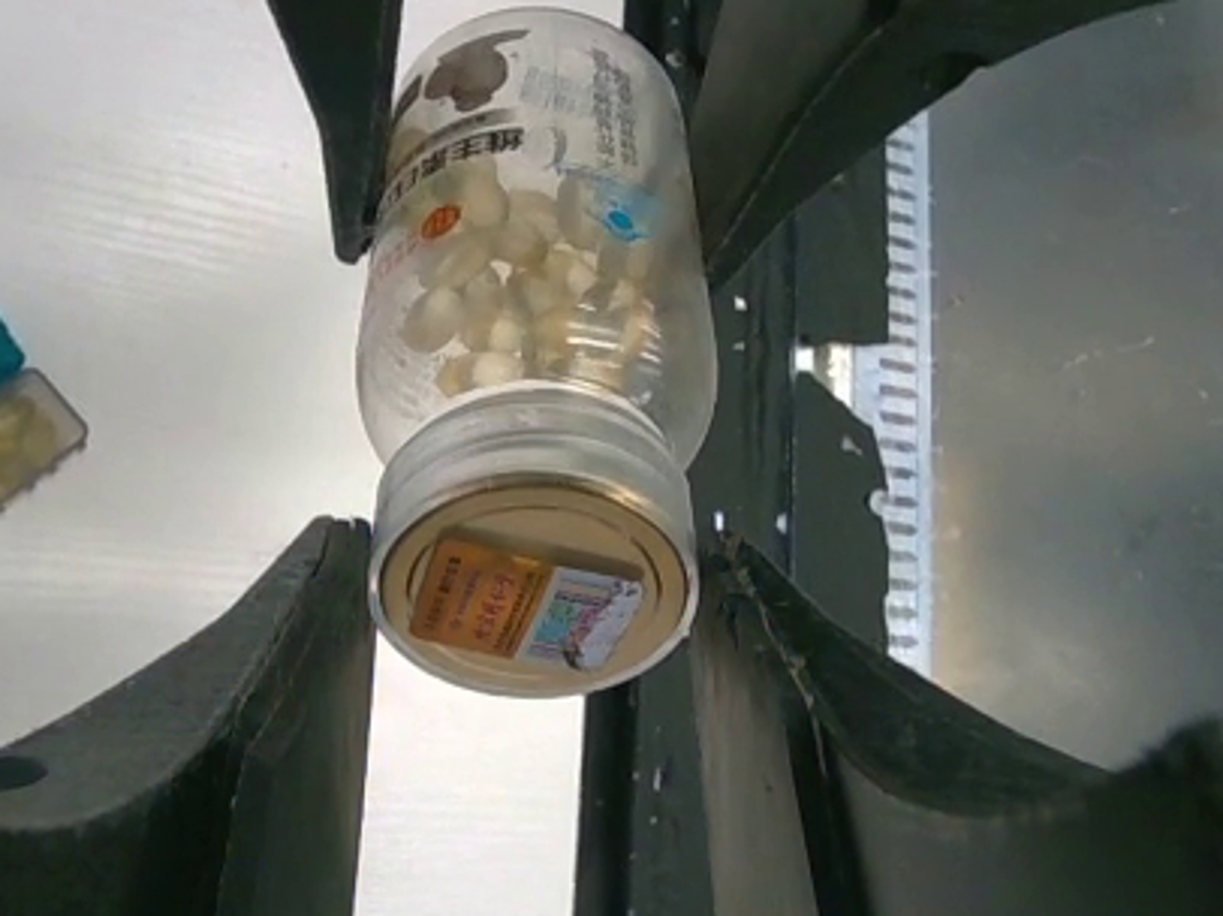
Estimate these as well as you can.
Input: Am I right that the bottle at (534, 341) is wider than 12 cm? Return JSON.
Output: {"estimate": false}
